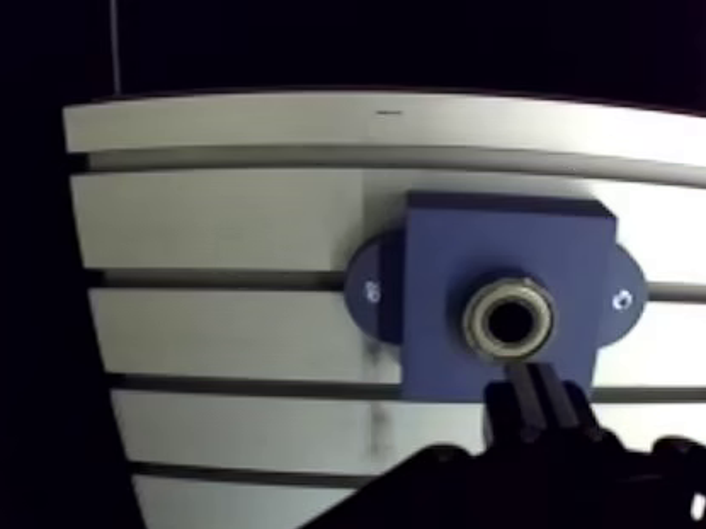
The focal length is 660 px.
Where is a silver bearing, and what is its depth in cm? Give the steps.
Location: (507, 313)
Edge pixels: (463, 318), (553, 318)
Span in the image = 553 - 463 = 90 px
True span ≈ 3.2 cm
Distance = focal length × true span / span in the image = 660 × 3.2 / 90 = 23.5 cm
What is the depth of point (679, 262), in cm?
25.3
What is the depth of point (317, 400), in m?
0.28
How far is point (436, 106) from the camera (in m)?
0.23
